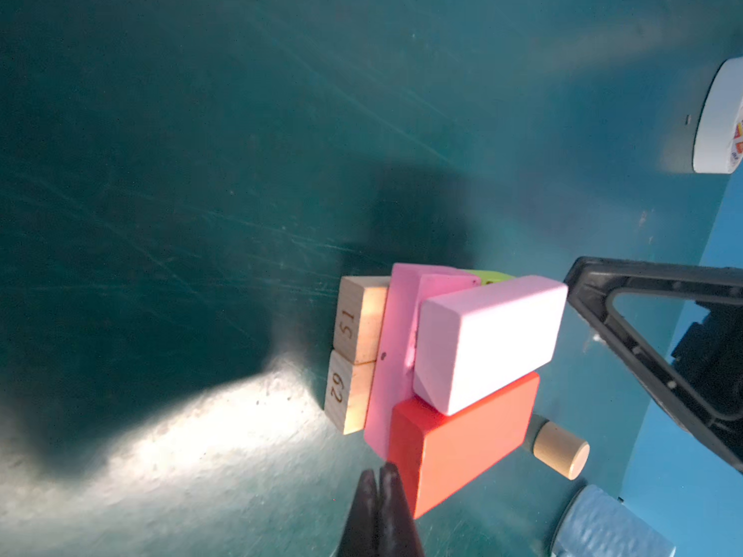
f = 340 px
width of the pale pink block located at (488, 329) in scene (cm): 3.1
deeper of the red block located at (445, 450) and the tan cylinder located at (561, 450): tan cylinder
